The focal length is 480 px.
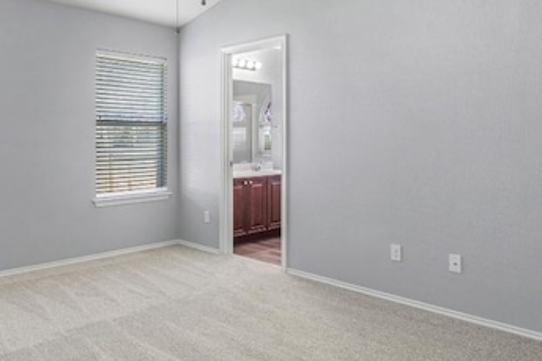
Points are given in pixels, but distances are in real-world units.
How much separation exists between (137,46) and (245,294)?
9.39ft

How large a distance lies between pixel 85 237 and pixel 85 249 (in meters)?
0.13

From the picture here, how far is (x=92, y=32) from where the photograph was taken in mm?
4601

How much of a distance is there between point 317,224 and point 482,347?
1552 millimetres

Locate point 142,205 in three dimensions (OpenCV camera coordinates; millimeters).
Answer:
(-1421, 275, 5198)

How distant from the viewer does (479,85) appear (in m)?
3.44

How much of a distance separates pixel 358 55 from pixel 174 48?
2.34 metres

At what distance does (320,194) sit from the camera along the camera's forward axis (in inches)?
169

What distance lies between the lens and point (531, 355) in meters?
3.11

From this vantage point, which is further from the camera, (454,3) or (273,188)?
(273,188)

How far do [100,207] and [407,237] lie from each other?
9.54 feet

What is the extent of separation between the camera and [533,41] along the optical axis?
10.6 feet

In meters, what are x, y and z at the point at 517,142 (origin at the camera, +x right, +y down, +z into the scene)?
(1.52, -0.25, 3.34)

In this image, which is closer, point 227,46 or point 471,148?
point 471,148

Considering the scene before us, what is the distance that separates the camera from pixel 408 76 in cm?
374

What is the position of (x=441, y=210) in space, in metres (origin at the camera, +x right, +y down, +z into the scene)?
(1.17, 0.20, 3.68)

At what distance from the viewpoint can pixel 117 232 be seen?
4.98 meters

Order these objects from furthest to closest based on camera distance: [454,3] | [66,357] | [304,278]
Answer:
[304,278] > [454,3] > [66,357]

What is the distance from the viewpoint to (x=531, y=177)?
3.31m

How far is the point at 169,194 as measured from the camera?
5459mm

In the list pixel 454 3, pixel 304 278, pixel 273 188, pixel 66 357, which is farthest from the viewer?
pixel 273 188

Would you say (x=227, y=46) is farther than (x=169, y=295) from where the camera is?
Yes

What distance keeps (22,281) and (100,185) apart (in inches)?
49.3
